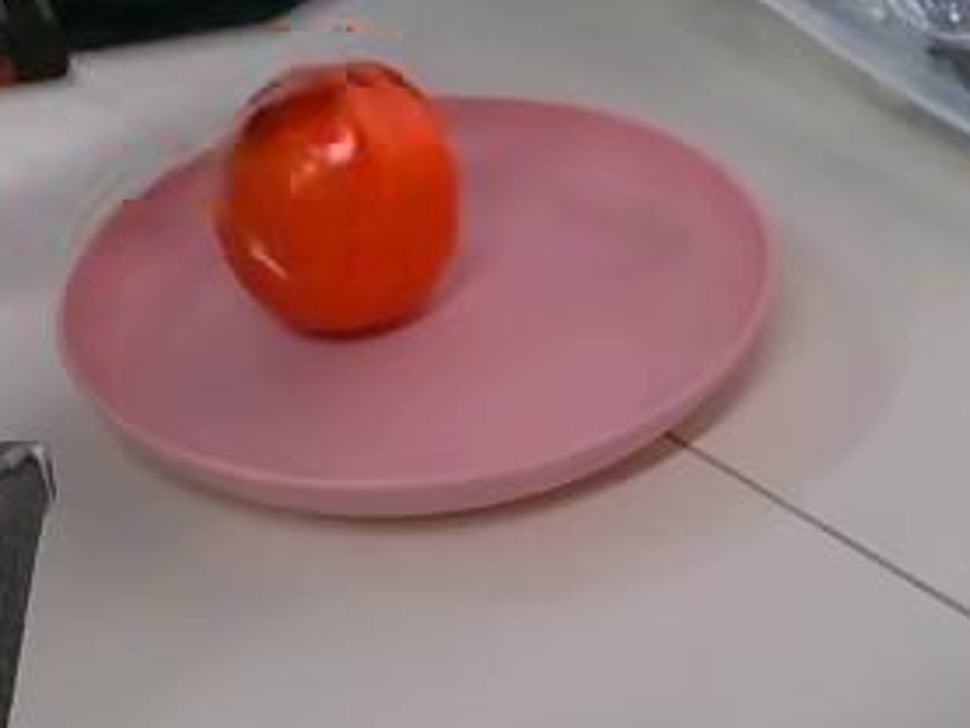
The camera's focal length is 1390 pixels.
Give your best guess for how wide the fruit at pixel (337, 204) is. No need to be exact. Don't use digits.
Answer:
sixty-seven millimetres
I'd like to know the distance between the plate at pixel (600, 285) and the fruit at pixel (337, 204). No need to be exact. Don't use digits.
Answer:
eighty-nine millimetres
